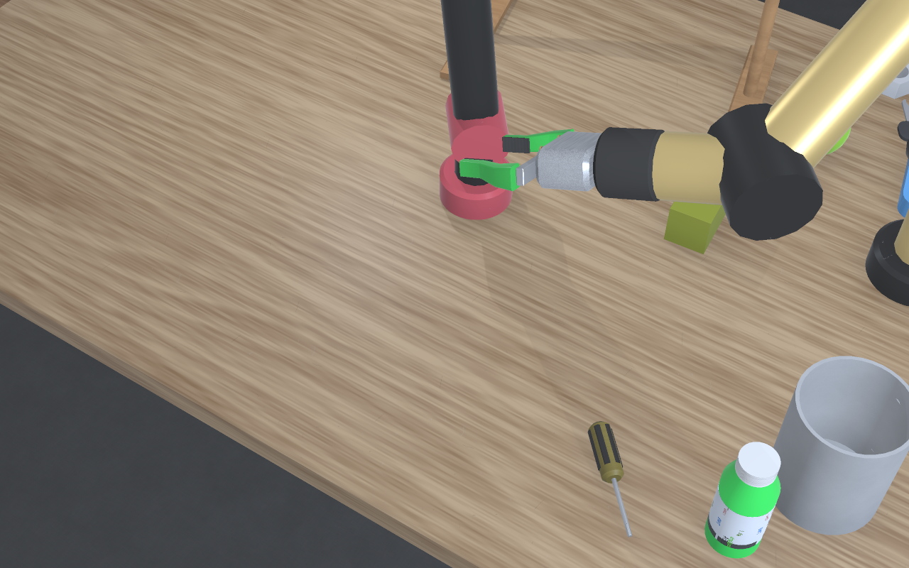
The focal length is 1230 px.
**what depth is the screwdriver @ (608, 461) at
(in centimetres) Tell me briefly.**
Measured from the camera, the screwdriver @ (608, 461) is 97.7 centimeters away.

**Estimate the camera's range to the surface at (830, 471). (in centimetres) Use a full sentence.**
The estimated depth of the surface at (830, 471) from the camera is 89.5 centimeters.

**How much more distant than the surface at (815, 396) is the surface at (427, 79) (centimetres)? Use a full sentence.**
From the camera, the surface at (427, 79) is more distant than the surface at (815, 396) by 33.9 centimeters.

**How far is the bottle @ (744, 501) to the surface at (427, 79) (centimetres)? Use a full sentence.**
From the bottle @ (744, 501) to the surface at (427, 79) it is 60.7 centimeters.

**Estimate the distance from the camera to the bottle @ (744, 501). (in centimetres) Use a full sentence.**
The distance from the camera to the bottle @ (744, 501) is 88.6 centimeters.

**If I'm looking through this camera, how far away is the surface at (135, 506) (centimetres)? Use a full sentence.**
Seen from the camera, the surface at (135, 506) lies at a depth of 177.9 centimeters.

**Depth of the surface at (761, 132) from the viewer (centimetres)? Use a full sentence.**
The surface at (761, 132) has a depth from the camera of 82.6 centimeters.

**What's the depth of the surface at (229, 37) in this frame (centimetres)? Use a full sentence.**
Looking through the camera, the surface at (229, 37) is about 134.5 centimeters away.

